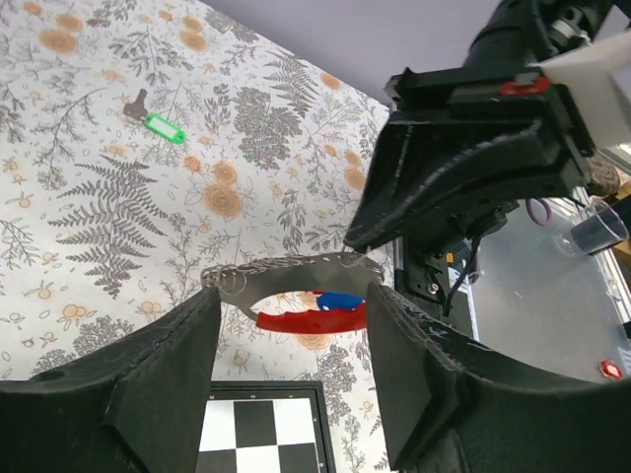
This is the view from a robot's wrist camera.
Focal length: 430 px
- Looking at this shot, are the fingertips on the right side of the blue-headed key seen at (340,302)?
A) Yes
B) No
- B
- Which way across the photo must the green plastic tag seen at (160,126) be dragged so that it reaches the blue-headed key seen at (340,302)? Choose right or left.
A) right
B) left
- A
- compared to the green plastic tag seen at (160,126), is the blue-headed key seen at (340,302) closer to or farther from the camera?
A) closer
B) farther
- A
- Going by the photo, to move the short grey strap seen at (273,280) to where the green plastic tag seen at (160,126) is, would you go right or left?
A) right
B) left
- B
